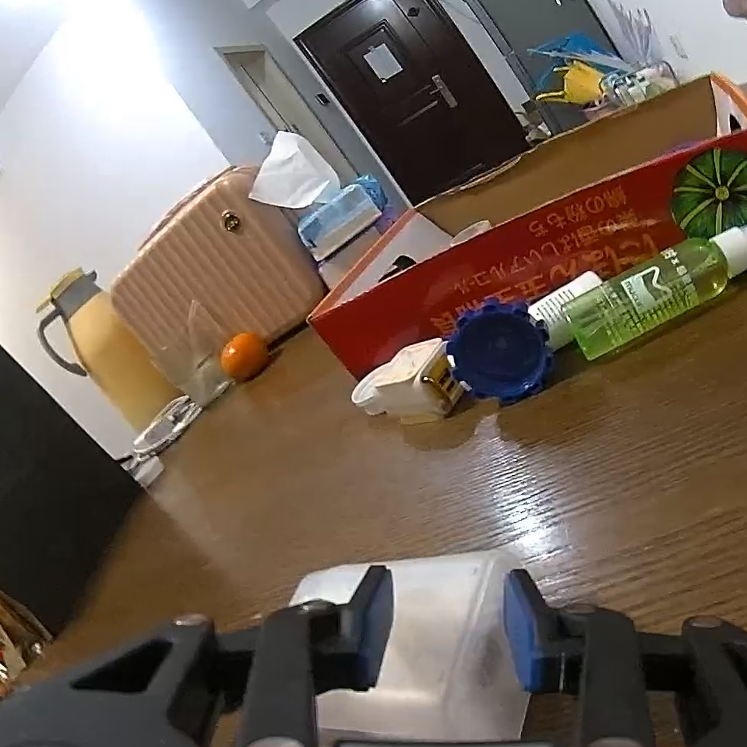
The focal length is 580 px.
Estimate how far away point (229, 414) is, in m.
0.66
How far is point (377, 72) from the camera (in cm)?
405.8
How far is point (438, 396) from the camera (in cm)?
32.6
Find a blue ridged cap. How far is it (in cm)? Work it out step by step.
Position in the image: (500, 354)
Edges: (485, 301), (514, 401)
Apparent span = √((514 - 485)² + (401 - 301)²) = 104 px
Physical span ≈ 5.4 cm
Depth = focal length · physical span / apparent span = 580 · 5.4 / 104 = 30.1 cm
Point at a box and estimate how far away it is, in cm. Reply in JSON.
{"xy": [600, 195], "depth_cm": 27.6}
